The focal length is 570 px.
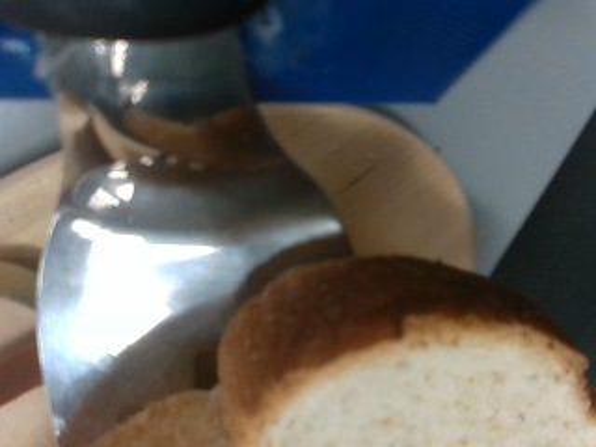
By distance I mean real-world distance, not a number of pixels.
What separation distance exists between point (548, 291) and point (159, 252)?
291mm

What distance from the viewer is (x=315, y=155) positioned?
11.6cm

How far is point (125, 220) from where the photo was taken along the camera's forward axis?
0.08 m

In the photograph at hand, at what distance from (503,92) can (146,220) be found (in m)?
0.11

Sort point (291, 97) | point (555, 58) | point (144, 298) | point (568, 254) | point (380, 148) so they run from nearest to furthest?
point (144, 298)
point (291, 97)
point (380, 148)
point (555, 58)
point (568, 254)

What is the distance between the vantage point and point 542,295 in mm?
323

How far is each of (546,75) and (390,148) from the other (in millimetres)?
61

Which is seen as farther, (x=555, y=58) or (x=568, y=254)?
(x=568, y=254)

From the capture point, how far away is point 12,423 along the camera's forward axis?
0.09 m

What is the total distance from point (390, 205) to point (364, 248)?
0.45 inches

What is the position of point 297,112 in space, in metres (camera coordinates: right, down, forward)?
(-0.002, -0.021, 0.111)

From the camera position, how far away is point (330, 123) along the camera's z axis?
115 mm

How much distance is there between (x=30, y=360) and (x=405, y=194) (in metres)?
0.08

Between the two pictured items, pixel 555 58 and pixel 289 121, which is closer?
pixel 289 121

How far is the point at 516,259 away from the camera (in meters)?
0.35

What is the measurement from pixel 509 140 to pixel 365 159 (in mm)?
59

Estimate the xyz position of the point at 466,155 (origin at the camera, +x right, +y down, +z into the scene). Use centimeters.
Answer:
(4.3, -1.8, 15.5)

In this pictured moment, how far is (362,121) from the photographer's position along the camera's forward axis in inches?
4.62

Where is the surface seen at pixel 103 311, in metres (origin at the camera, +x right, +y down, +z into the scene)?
(-0.027, 0.012, 0.077)

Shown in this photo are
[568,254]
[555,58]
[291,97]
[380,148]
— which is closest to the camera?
[291,97]

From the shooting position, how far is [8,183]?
98 millimetres

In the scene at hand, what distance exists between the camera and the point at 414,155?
0.413 ft
